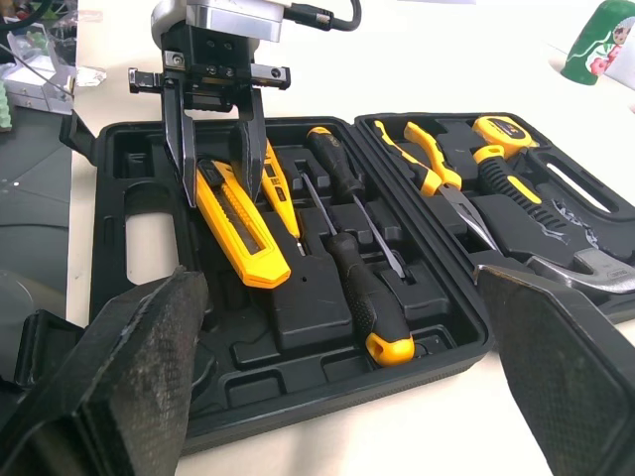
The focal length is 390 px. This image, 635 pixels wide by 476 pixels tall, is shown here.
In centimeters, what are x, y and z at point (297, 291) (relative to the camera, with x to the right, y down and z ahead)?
(-1.0, 2.9, 20.7)

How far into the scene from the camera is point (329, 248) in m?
0.234

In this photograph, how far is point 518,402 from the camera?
0.266 feet

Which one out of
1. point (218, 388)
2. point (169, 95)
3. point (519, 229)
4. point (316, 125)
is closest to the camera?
point (218, 388)

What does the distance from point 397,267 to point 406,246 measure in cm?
2.2

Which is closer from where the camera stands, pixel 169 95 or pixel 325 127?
pixel 169 95

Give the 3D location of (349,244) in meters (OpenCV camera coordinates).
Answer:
(0.020, 0.004, 0.232)

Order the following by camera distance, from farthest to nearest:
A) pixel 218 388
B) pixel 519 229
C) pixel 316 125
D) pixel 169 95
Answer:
pixel 316 125 → pixel 519 229 → pixel 169 95 → pixel 218 388

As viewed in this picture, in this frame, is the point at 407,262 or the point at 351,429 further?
the point at 407,262

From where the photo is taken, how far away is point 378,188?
0.913ft

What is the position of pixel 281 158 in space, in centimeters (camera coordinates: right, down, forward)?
(-2.6, -5.9, 28.8)

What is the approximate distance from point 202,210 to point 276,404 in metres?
0.115

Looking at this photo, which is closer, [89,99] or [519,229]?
[519,229]

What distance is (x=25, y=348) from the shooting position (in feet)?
0.451

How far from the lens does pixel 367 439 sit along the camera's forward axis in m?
0.174

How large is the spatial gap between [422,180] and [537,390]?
9.17 inches

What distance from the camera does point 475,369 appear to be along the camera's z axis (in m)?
0.205

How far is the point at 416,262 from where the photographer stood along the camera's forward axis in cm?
24.0

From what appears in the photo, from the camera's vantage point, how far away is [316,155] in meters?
0.304

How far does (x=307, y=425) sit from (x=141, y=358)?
135 millimetres

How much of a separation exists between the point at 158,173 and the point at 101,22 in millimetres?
346

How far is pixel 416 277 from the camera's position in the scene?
0.754ft
